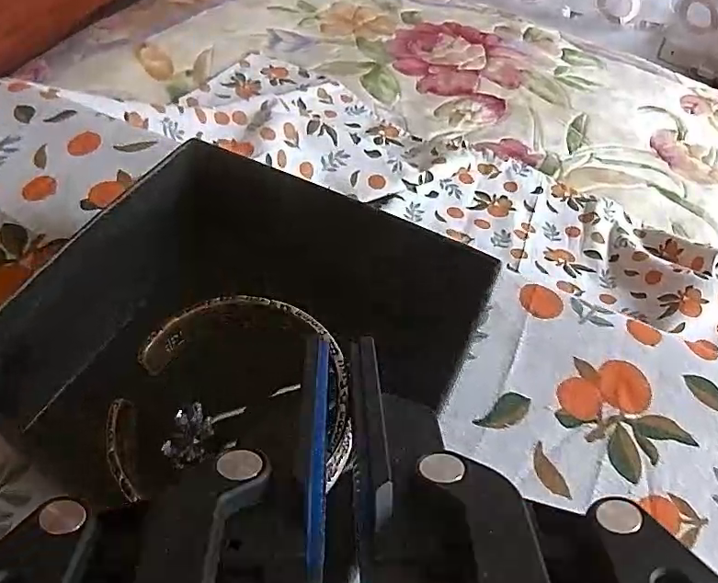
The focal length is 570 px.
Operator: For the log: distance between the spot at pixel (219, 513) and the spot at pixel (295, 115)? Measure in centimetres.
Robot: 63.6 cm
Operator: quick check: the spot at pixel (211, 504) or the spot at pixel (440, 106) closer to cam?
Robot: The spot at pixel (211, 504)
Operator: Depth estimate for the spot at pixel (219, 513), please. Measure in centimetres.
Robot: 7.4 cm
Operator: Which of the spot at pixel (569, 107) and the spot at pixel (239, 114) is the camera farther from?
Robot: The spot at pixel (569, 107)
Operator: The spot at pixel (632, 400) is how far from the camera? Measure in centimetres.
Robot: 21.5 cm
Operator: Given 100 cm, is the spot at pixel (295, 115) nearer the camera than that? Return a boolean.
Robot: True
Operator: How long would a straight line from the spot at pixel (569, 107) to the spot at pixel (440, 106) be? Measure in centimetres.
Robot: 24.0 cm
